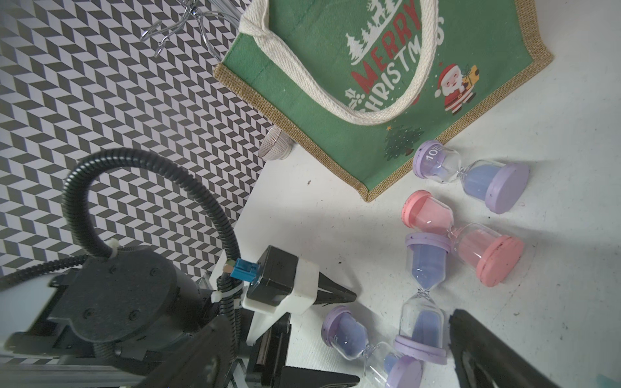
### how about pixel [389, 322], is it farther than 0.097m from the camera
Yes

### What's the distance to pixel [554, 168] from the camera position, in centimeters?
The camera is 19.6cm from pixel [554, 168].

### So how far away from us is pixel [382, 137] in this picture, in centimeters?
26.8cm, roughly.

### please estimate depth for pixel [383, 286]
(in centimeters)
The depth is 25.8cm.

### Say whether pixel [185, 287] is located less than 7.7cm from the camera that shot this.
No

